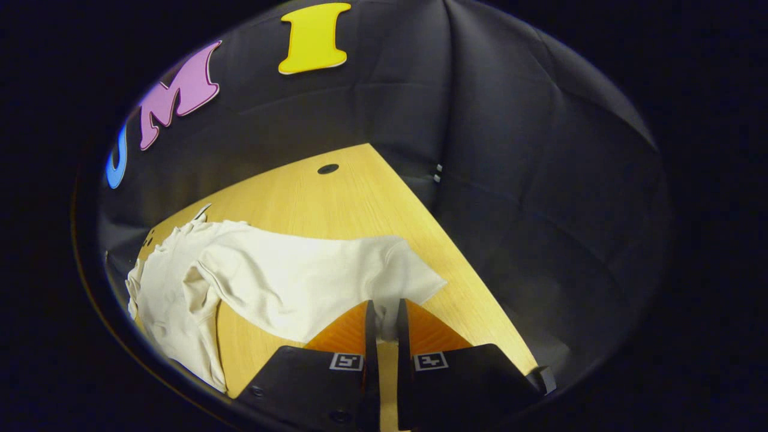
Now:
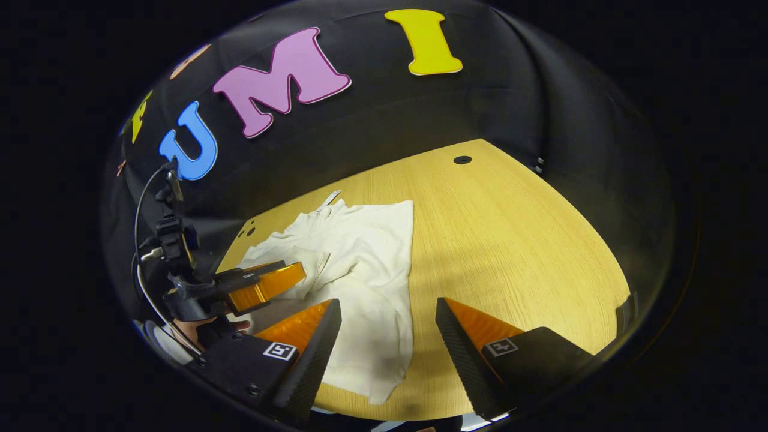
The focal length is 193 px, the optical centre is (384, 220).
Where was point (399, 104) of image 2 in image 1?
[266, 107]
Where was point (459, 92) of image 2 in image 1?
[337, 90]
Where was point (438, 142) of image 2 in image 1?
[315, 149]
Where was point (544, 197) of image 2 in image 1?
[402, 216]
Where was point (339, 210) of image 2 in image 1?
[196, 227]
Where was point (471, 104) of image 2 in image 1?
[354, 103]
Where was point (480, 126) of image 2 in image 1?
[367, 129]
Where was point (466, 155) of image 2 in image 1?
[335, 163]
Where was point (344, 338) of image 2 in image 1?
out of view
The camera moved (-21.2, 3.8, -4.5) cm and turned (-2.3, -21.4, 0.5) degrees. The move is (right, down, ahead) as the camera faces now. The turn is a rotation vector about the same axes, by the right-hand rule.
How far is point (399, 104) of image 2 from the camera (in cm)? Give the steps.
Same point in image 1: (266, 107)
Lens distortion: too large to triangulate
Depth by eye ≈ 47.3 cm
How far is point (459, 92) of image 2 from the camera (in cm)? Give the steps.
Same point in image 1: (337, 90)
Lens distortion: too large to triangulate
Depth by eye ≈ 45.1 cm
